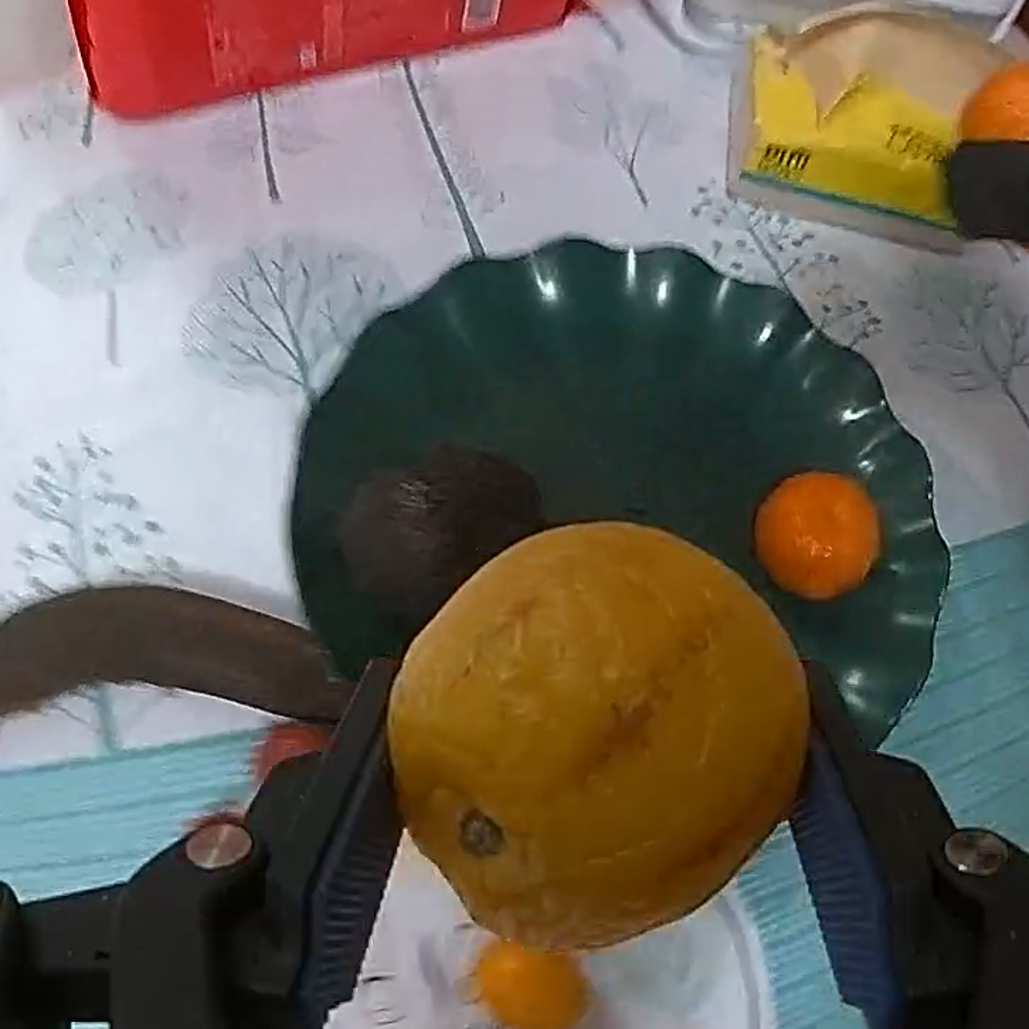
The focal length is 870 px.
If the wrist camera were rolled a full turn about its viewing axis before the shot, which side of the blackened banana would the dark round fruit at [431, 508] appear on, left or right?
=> right
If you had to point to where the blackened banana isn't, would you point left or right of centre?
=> right
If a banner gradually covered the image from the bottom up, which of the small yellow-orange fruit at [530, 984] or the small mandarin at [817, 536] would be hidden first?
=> the small yellow-orange fruit
